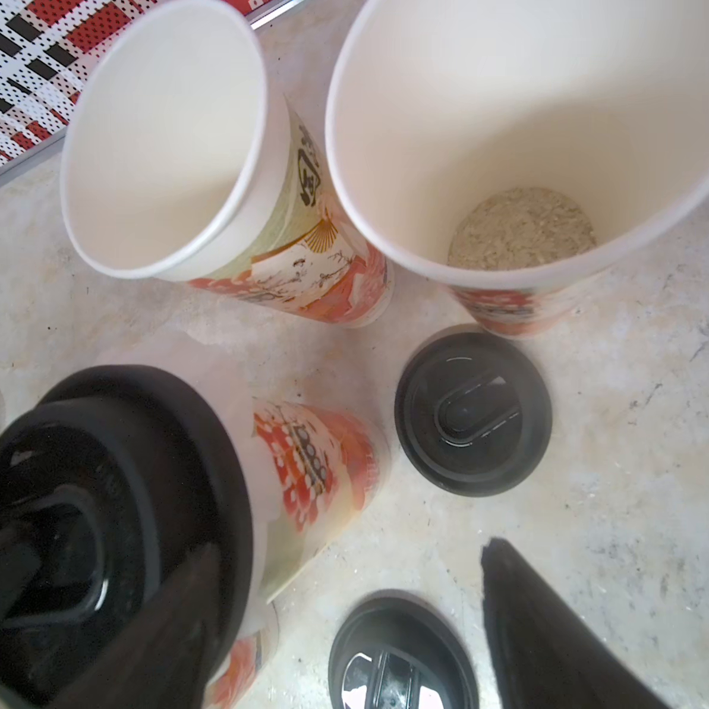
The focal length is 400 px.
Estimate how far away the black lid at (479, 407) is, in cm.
22.3
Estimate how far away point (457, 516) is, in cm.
24.0
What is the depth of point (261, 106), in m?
0.111
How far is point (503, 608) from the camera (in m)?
0.084
